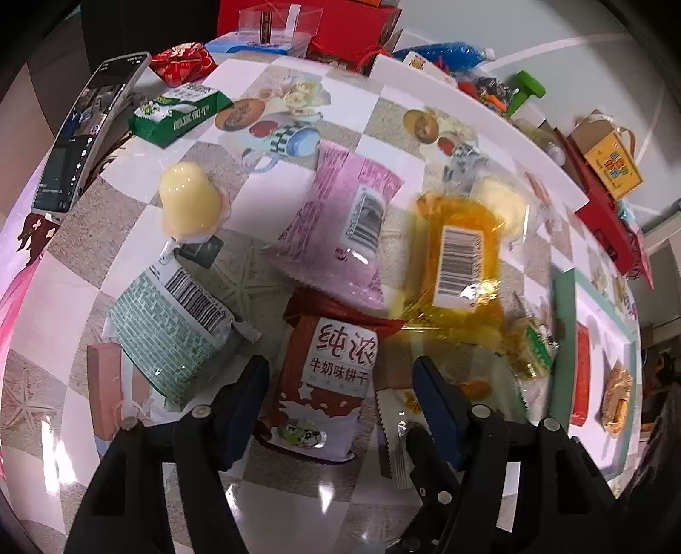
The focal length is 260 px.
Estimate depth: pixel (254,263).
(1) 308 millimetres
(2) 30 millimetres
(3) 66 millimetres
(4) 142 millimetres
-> (4) 142 millimetres
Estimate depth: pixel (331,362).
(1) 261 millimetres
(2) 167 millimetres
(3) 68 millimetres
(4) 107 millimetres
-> (4) 107 millimetres
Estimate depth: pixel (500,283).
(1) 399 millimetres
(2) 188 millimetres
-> (2) 188 millimetres
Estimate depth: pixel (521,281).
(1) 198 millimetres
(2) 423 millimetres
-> (1) 198 millimetres
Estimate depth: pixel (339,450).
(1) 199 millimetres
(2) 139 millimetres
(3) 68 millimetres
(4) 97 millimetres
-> (4) 97 millimetres
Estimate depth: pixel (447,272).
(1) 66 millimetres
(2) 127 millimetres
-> (2) 127 millimetres
